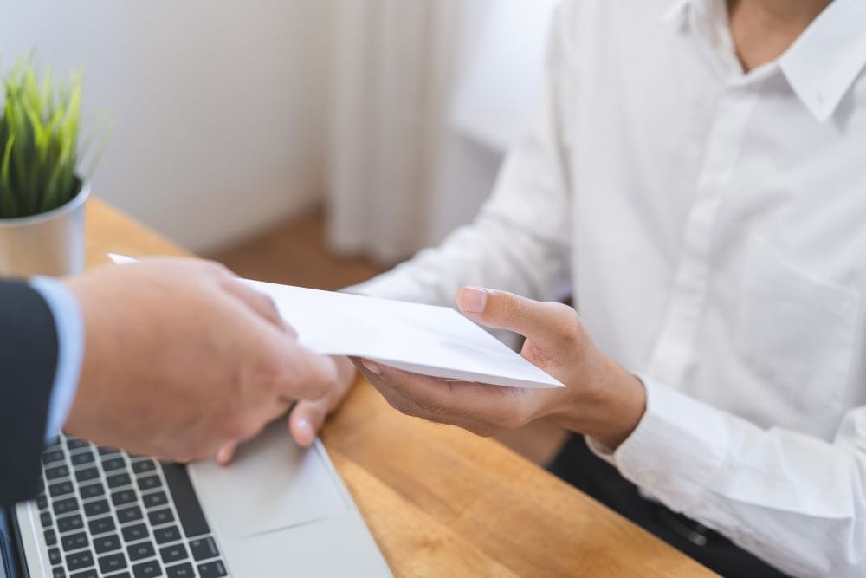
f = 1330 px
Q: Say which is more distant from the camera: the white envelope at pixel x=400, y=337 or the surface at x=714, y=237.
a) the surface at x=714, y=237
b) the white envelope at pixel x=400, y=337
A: a
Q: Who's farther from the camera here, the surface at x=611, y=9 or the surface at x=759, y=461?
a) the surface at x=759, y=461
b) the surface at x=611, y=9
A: b
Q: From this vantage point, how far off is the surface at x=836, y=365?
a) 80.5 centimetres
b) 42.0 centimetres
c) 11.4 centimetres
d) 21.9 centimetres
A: a
